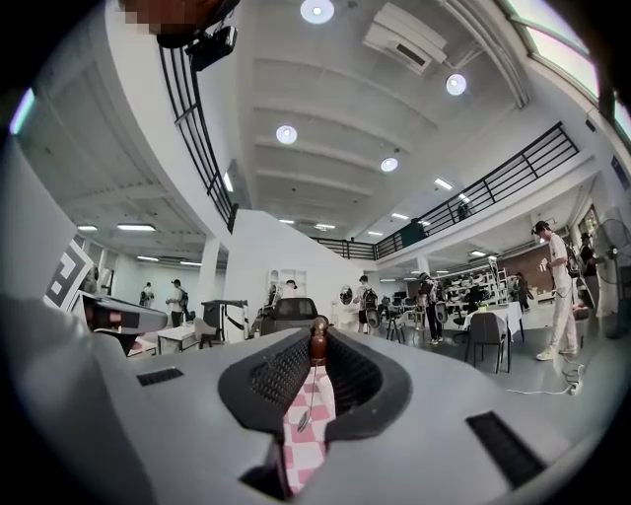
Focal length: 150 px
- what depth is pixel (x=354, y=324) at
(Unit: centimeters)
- Around 421 cm.
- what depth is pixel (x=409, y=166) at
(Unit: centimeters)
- Around 544 cm.
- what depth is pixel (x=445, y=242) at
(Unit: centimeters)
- Around 378 cm.
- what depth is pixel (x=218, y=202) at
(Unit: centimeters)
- Around 347 cm.
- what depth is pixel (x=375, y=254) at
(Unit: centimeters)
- Around 733 cm.
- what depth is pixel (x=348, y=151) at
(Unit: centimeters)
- Around 526 cm.
